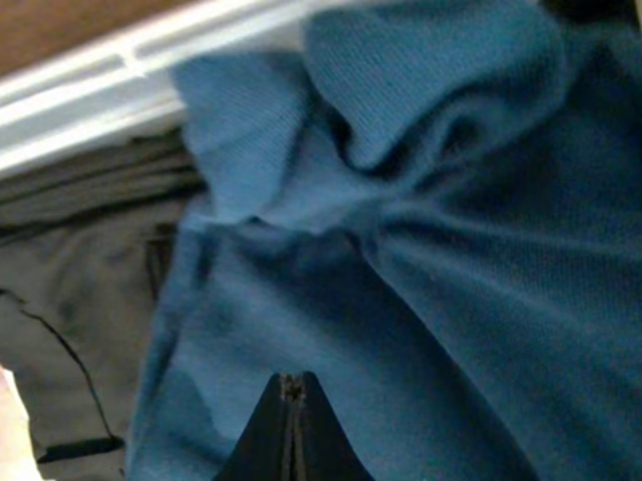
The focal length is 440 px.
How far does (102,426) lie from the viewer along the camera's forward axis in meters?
0.244

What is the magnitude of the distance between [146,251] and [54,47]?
4.92 inches

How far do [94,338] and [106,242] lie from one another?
0.065m

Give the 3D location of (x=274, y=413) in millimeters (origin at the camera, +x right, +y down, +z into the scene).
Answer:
(-8, 29, 73)

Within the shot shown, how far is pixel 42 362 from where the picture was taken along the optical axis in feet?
0.745

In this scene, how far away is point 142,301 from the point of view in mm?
208

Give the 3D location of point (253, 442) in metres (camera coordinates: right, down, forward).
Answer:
(-0.010, 0.030, 0.063)

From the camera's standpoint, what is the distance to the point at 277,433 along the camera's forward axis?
67mm

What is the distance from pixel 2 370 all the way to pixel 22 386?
60 mm

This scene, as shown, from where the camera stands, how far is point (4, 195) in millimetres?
170

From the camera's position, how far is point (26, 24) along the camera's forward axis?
0.217 meters

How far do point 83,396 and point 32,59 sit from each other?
18.7cm

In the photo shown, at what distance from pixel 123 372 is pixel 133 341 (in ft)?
0.080

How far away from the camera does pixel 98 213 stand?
0.180 meters

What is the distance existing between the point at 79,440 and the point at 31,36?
227 mm

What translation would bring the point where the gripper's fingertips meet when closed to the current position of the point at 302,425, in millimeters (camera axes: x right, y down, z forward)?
(3, -4, -26)

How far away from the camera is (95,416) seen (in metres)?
0.242

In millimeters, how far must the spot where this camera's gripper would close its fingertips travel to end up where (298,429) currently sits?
26

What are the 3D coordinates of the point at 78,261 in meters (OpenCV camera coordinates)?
(-0.110, 0.009, 0.190)

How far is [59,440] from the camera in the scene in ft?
0.805
